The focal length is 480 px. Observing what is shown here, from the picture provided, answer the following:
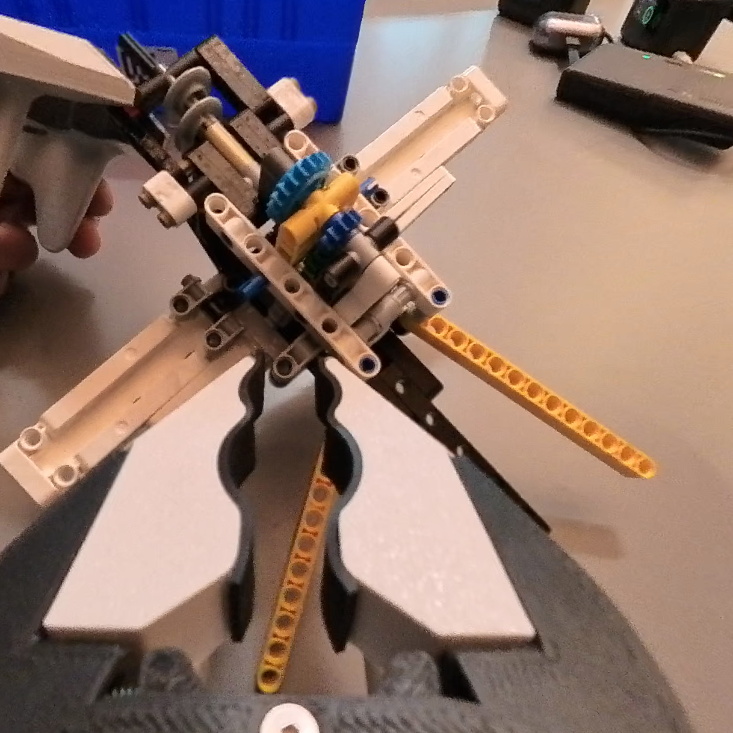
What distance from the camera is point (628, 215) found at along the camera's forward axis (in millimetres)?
340

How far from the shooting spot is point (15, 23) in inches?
5.19

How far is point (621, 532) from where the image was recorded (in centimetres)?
19.7

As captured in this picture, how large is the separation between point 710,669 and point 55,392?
261mm

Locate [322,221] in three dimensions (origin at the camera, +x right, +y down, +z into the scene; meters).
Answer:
(-0.014, -0.038, 0.132)

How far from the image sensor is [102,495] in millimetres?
76

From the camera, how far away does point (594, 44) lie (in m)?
0.482

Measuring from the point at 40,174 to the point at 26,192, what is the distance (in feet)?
0.100

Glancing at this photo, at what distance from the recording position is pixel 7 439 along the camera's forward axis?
6.81 inches

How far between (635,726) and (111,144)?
20.1 centimetres

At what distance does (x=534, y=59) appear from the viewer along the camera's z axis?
483 millimetres

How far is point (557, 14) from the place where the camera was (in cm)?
48.3

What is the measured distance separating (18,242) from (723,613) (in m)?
0.302

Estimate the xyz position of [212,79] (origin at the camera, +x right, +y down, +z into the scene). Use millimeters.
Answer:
(-48, -84, 145)

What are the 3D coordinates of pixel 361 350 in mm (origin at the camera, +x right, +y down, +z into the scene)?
(-3, -4, 141)

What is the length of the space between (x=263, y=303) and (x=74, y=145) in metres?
0.099

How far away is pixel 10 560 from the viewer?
2.46 inches
